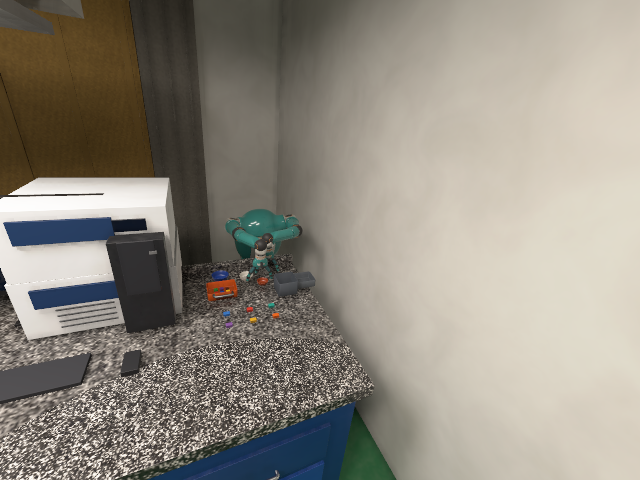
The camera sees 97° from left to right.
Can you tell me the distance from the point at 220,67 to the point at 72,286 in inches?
92.66

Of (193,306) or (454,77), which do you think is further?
(193,306)

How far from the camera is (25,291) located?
3.717 feet

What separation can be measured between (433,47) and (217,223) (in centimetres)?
275.2

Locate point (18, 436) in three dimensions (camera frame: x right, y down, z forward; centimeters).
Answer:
(-95.1, 62.0, 88.9)

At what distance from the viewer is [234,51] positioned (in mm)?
2658

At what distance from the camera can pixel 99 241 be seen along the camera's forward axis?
3.826 ft

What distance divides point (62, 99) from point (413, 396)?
3247 mm

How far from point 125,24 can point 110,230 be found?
6.665ft

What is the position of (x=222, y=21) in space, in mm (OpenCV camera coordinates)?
(-876, -1963, 2531)

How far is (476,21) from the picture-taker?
980 mm

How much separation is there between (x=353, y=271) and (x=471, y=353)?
904 millimetres

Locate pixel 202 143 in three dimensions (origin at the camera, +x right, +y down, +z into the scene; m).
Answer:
(-1.139, -0.935, 2.729)

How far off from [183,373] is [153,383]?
106 mm

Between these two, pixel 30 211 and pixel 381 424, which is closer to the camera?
pixel 30 211

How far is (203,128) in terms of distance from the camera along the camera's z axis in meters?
2.82

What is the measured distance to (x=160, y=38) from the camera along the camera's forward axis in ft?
7.53

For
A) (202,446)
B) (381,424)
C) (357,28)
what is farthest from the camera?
(381,424)

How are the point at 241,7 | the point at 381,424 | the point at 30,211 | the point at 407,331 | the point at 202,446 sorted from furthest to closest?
the point at 241,7 > the point at 381,424 > the point at 407,331 > the point at 30,211 > the point at 202,446

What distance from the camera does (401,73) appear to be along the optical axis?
4.365 ft

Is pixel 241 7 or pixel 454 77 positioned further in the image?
pixel 241 7

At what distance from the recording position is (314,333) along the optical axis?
1425mm

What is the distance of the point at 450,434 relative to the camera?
4.120 feet
